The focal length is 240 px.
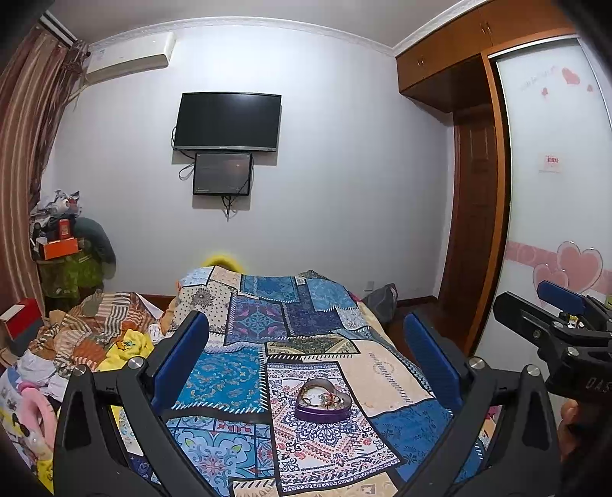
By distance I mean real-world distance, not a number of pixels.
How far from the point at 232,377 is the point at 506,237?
1376 mm

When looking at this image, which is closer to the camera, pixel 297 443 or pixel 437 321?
pixel 297 443

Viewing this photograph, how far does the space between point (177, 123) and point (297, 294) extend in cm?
137.9

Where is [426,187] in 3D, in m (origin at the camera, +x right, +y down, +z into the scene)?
(1.123, -0.548, 1.960)

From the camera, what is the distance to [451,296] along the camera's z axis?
195.5 centimetres

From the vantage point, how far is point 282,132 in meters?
1.56

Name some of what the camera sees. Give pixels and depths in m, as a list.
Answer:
- purple heart-shaped box (323,401): 0.354 m
- patchwork bedspread (275,325): 0.759 m
- TV (228,121): 1.373 m

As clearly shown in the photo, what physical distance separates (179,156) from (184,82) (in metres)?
0.61

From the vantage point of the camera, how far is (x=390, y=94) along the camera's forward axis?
1.70m

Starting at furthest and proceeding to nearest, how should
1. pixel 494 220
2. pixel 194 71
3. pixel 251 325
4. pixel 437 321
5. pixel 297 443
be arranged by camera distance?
1. pixel 437 321
2. pixel 494 220
3. pixel 194 71
4. pixel 251 325
5. pixel 297 443

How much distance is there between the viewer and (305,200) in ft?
5.59

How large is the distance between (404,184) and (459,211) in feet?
2.10

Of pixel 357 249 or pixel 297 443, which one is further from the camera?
pixel 357 249

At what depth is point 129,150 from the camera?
127.9 cm

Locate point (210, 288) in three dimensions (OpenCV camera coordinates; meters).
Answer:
(-0.363, 0.159, 0.831)

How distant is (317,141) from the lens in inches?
64.37

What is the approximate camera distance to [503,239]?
0.93 m

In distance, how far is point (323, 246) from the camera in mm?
1816
